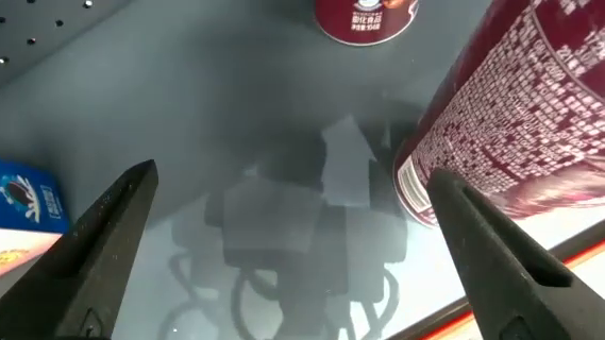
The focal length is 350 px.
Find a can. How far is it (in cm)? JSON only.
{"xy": [360, 22], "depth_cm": 19.9}
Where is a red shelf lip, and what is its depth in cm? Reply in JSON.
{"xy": [585, 255], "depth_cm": 17.3}
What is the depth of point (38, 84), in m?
0.243
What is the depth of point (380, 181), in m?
0.199
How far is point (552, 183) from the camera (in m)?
0.096
